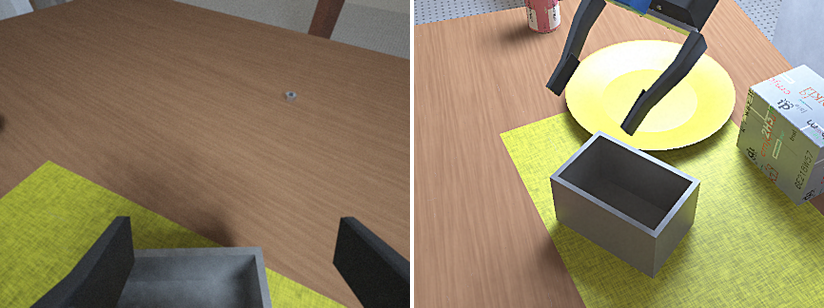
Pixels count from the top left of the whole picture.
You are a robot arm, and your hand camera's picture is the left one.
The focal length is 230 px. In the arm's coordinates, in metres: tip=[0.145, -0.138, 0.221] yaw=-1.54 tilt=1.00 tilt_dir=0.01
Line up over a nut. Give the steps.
Nut: pixel (290, 96)
Spot straight below the gripper: (215, 306)
Gap right in the image ≈ 0.147 m
Gap up in the image ≈ 0.331 m
Image right, in the arm's axes = (cos(yaw), sin(yaw)) = (cos(-1.54), sin(-1.54)) = (0.031, -1.000)
Image up, in the arm's axes = (-sin(yaw), cos(yaw)) = (1.000, 0.031)
Move = gap right · image right + gap up · image up = 0.147 · (0.031, -1.000) + 0.331 · (1.000, 0.031) = (0.336, -0.137) m
Target = tip + move = (0.145, -0.138) + (0.336, -0.137) = (0.481, -0.275) m
Distance to move = √(0.336² + (-0.137)²) = 0.363 m
Lined up already (within 0.02 m)? 0.363 ≥ 0.02, so no
